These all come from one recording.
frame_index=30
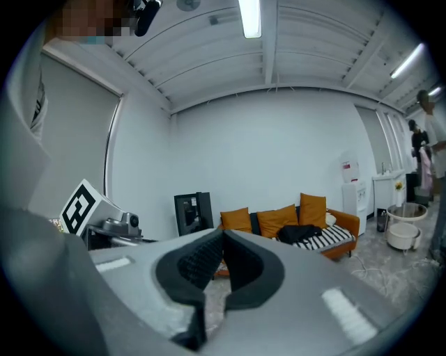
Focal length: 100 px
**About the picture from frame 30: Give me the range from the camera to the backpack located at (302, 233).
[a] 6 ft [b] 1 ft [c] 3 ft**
c

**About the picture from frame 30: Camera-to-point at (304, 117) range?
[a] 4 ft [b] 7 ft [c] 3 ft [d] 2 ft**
a

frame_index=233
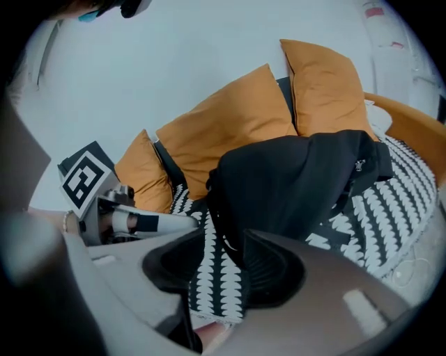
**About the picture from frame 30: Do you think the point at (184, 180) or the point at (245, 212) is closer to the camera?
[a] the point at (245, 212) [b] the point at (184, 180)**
a

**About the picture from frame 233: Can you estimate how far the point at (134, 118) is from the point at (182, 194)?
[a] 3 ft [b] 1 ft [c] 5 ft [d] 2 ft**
d

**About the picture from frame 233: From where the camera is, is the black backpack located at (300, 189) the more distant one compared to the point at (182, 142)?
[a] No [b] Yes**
a

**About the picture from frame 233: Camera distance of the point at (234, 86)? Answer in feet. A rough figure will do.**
1 ft

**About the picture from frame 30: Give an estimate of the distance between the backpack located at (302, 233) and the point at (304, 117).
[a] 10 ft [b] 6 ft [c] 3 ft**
b

